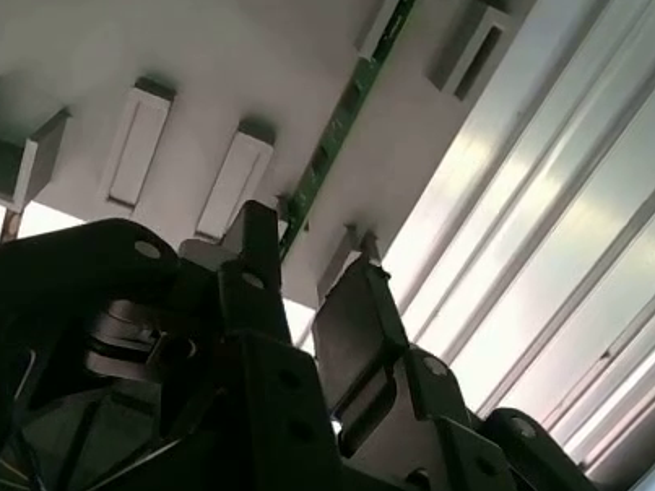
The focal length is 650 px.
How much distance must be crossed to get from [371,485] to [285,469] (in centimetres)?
1.9

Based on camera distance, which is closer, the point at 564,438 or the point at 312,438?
the point at 312,438

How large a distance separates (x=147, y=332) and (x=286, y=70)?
194mm

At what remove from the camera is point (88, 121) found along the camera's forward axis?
0.280 meters

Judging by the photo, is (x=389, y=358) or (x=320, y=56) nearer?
(x=389, y=358)

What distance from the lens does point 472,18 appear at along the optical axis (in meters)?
0.262

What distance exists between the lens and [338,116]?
28.2 cm

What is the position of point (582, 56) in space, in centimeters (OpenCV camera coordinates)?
(10.7, -8.0, 29.1)

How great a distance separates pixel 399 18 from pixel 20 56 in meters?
0.157

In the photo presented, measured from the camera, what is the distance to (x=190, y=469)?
7.4 centimetres

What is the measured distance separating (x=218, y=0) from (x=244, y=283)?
183mm

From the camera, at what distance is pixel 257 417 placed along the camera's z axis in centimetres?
7.7

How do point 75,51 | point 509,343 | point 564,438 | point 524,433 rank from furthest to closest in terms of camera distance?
point 564,438 → point 509,343 → point 75,51 → point 524,433

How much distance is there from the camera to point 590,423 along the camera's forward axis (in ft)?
1.268

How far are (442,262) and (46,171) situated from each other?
195 mm

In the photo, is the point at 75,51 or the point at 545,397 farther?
the point at 545,397

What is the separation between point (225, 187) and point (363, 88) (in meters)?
0.073

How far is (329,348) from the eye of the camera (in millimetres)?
149

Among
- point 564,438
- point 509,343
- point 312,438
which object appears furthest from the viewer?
point 564,438

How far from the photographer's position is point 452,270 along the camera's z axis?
33.6 centimetres

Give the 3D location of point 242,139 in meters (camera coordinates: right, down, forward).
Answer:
(-0.037, -0.045, 0.278)

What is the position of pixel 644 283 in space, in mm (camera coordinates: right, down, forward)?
(161, 20, 344)

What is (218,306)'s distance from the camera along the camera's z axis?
108 millimetres
